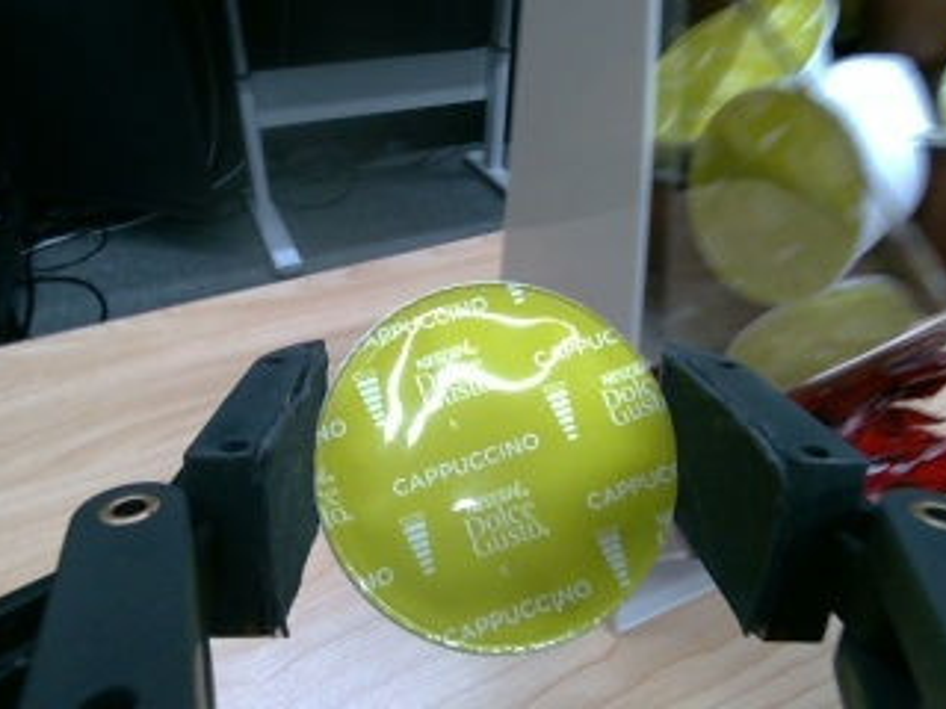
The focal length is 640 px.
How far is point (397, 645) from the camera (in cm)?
27.5
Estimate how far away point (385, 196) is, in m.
1.96
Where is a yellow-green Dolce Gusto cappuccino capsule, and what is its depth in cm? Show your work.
Pixel: (495, 450)
Edge pixels: (496, 285), (496, 651)
Apparent size = 651 - 285 = 366 px
Real size: about 4.9 cm
Distance from the camera = focal length * real size / apparent size = 640 * 4.9 / 366 = 8.6 cm
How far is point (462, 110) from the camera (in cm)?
226.2
